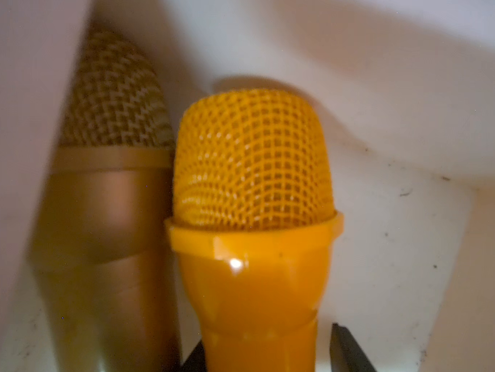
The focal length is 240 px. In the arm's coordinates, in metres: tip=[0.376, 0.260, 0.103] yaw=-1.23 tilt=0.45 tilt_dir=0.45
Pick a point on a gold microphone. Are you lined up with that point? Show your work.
Gold microphone: pixel (97, 249)
Spot straight below the gripper: (275, 344)
Offset right in the image ≈ -0.044 m
Offset up in the image ≈ 0.040 m
Image right, in the arm's axes = (cos(yaw), sin(yaw)) = (cos(-1.23), sin(-1.23)) = (0.334, -0.942)
Image up, in the arm's axes = (-sin(yaw), cos(yaw)) = (0.942, 0.334)
Move = offset right × image right + offset up × image up = -0.044 × (0.334, -0.942) + 0.040 × (0.942, 0.334) = (0.023, 0.055) m
Target = tip + move = (0.376, 0.260) + (0.023, 0.055) = (0.399, 0.315) m
Distance to move = √(0.023² + 0.055²) = 0.060 m
Lined up (within 0.02 m)? 0.060 ≥ 0.02, so no
